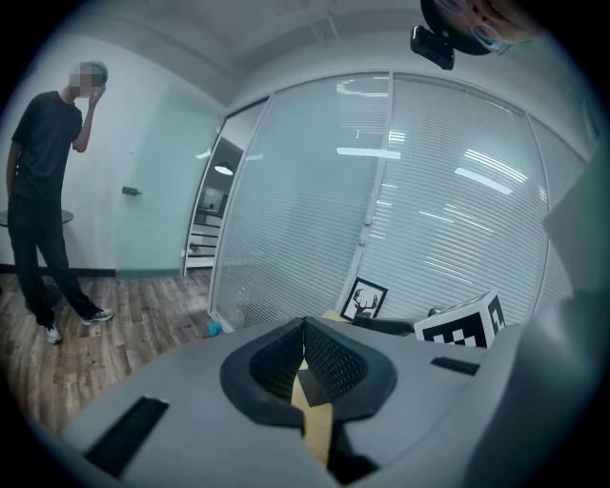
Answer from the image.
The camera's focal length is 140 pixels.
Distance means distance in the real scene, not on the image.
### how far the spot at pixel (x=286, y=307) from the spot at pixel (x=193, y=129)
Tell me briefly.
roughly 2276 mm

### Report the depth difference of the spot at pixel (x=193, y=129) with respect to the spot at pixel (x=286, y=307). Tell me briefly.
Around 389 mm, I think.

### How far into the scene is the spot at pixel (x=204, y=206), counting from the camera? Tell me briefly.
1918 mm, roughly.

### How far is the spot at pixel (x=355, y=232) from where the picture was taken? Answer in a sentence.
The spot at pixel (x=355, y=232) sits about 683 mm away.

### Which of the two, the spot at pixel (x=417, y=293) or the spot at pixel (x=213, y=236), is further from the camera? Answer in a sentence.
The spot at pixel (x=213, y=236) sits farther back.

### Guess how far the spot at pixel (x=248, y=183) is from the lens. Answer in a sentence.
The spot at pixel (x=248, y=183) sits about 1060 mm away.

